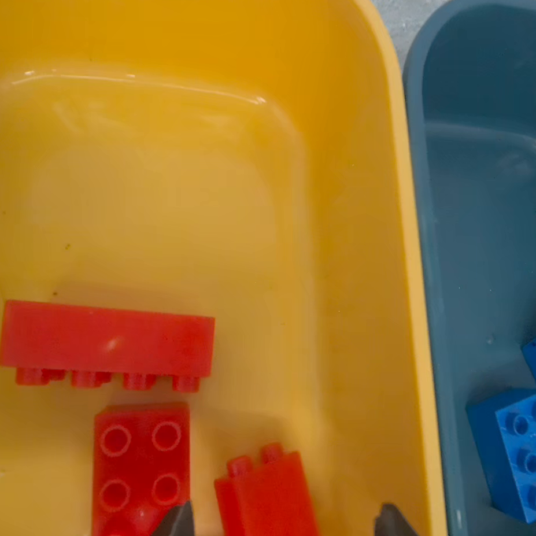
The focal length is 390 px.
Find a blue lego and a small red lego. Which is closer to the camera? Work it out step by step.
Blue lego: at (513, 422), depth ≈ 17.4 cm
Small red lego: at (270, 528), depth ≈ 14.5 cm
Comparison: 14.5 < 17.4
Closer to the camera: small red lego
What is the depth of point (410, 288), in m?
0.120
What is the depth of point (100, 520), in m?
0.128
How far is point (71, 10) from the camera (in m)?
0.140
